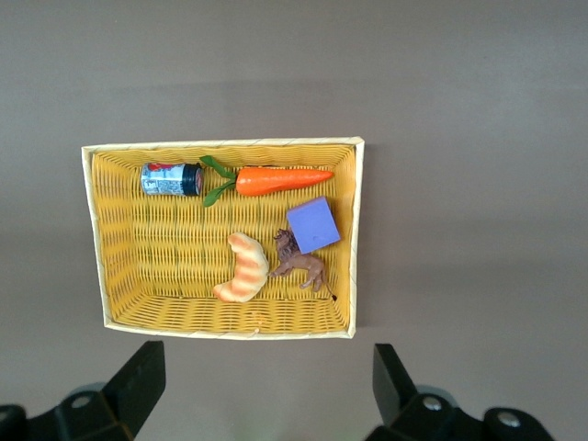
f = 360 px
To center on the croissant toy, the arm must translate left.
Only counting the approach direction, the croissant toy is forward of the fingertip plane by 37.4cm.
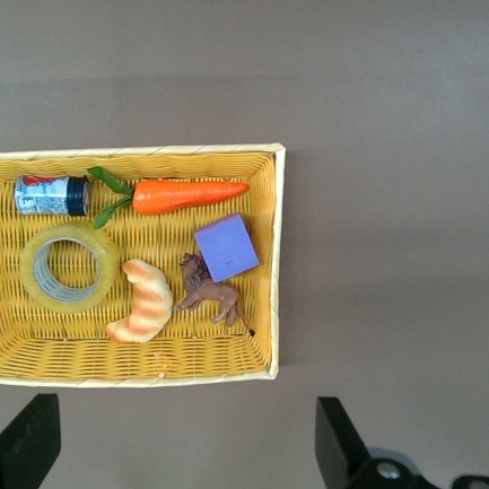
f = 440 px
To center on the tape, the arm must translate left.
Only counting the approach direction, the tape is forward of the fingertip plane by 37.8cm.
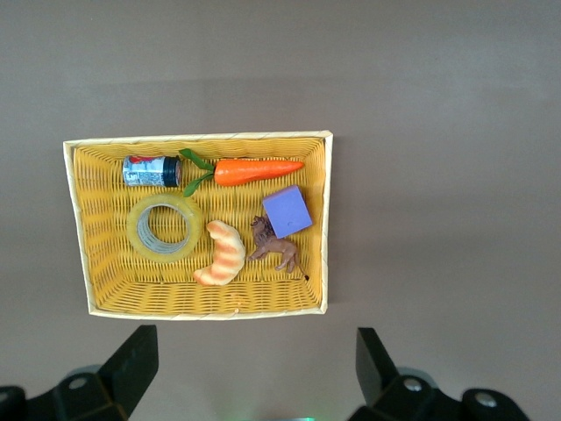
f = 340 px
To center on the tape, the arm must translate left.
Only counting the approach direction, the tape is forward of the fingertip plane by 37.7cm.
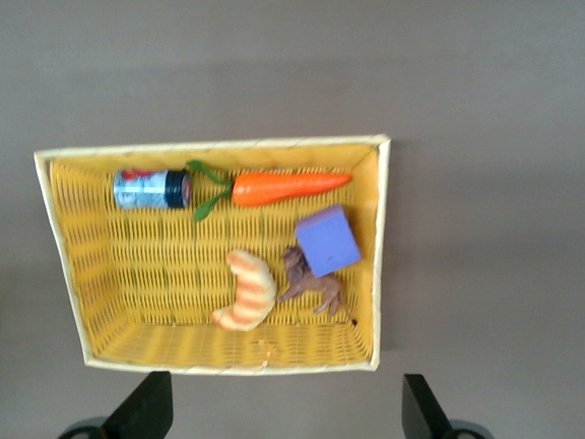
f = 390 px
To center on the yellow basket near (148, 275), the arm must translate left.
Only counting the approach direction, the yellow basket is forward of the fingertip plane by 37.6cm.
